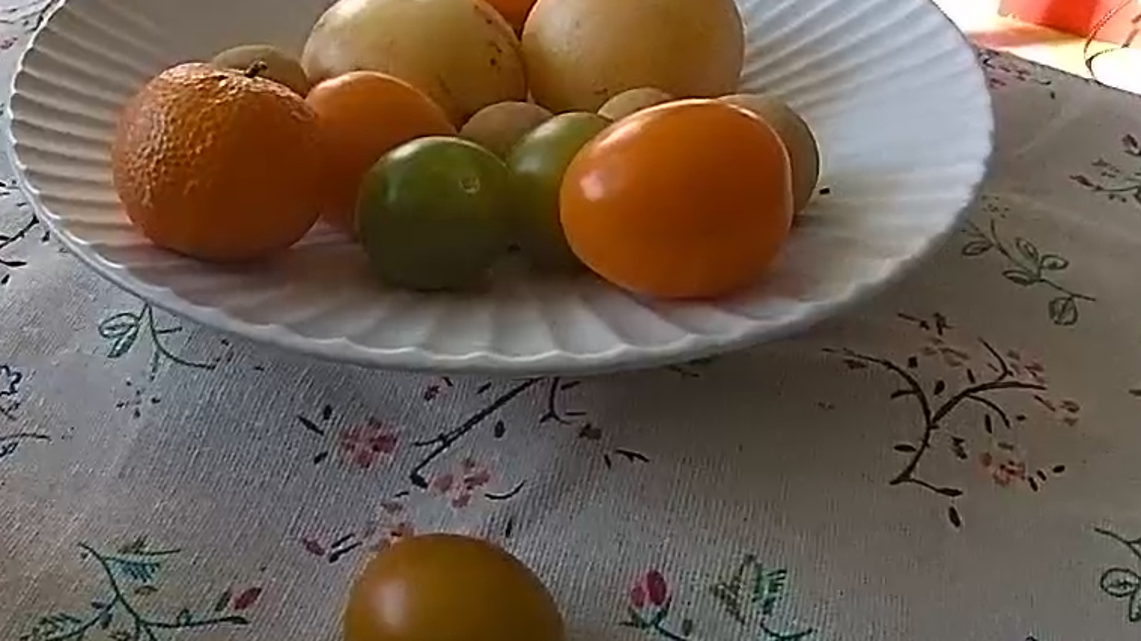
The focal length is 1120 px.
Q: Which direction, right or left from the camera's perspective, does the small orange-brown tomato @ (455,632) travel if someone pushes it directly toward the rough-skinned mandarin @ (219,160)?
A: left
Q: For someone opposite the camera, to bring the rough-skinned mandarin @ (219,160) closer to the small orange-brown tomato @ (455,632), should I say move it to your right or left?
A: left
